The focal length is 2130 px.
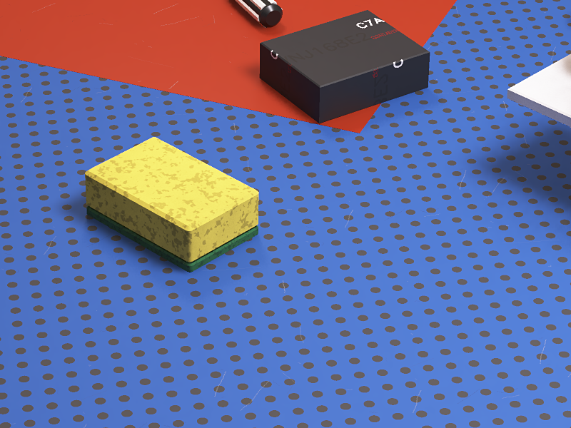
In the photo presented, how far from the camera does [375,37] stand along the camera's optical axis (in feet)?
4.60

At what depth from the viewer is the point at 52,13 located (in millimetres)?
1485

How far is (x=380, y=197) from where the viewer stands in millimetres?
1290

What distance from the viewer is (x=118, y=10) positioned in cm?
149.0

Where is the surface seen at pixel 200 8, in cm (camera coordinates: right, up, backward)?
(-5.9, 14.4, -149.3)

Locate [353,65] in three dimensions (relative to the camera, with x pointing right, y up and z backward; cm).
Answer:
(4.4, 9.5, -137.0)

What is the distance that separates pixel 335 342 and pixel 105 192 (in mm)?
176

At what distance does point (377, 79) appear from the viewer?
137.2 centimetres

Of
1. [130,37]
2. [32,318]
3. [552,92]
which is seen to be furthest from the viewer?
[130,37]

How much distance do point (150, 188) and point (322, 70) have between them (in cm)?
18.0

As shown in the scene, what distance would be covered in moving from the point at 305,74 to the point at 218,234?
176 mm

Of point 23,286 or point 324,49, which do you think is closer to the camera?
point 23,286

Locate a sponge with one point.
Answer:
[172, 203]

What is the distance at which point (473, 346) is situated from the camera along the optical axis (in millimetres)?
1165

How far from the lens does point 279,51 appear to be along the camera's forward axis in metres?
1.38

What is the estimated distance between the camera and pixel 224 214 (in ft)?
4.01

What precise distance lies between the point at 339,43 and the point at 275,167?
12.0 cm

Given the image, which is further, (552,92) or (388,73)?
(388,73)
